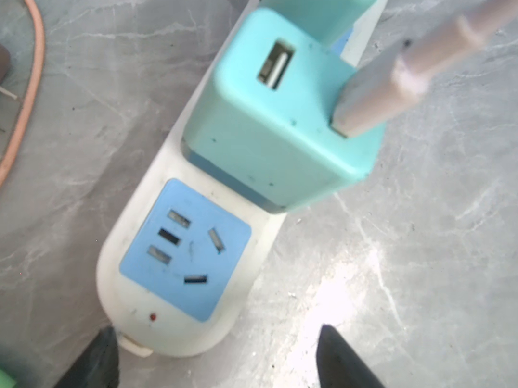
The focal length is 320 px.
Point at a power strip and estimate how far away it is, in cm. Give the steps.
Location: (155, 327)
Edge pixels: (138, 186), (263, 261)
Apparent size = √((263 − 138)² + (261 − 186)²) = 146 px
Actual size ≈ 5.0 cm
Depth = focal length × actual size ÷ apparent size = 320 × 5.0 ÷ 146 = 11.0 cm
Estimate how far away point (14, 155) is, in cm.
12.8
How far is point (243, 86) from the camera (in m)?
0.067
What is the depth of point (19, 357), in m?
0.120
